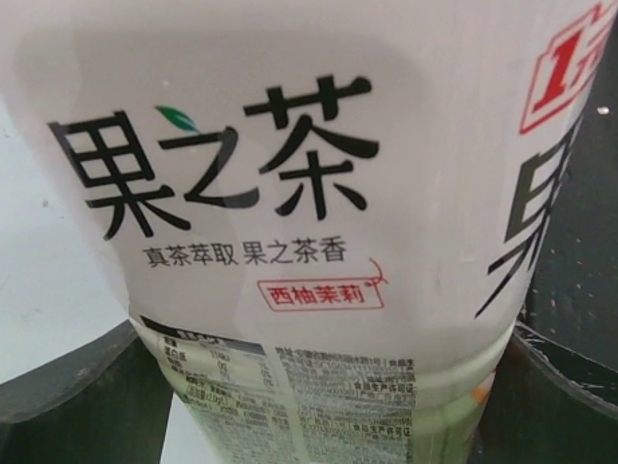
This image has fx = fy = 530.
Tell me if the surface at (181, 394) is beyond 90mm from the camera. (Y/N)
Y
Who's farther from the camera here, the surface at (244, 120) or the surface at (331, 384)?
The farther one is the surface at (331, 384).
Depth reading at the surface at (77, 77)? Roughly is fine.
Roughly 61mm from the viewpoint.
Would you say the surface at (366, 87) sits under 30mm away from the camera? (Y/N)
N
